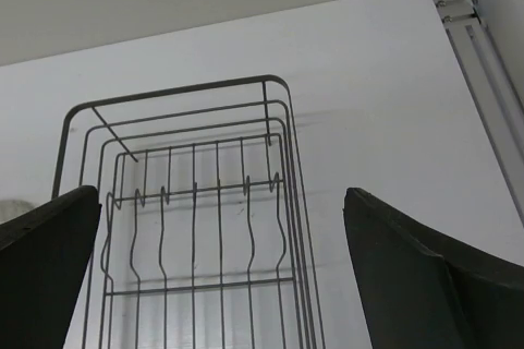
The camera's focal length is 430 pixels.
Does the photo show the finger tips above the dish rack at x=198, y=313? yep
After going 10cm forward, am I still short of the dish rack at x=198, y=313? nope
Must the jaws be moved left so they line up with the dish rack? yep
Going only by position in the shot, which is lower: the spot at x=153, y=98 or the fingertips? the fingertips
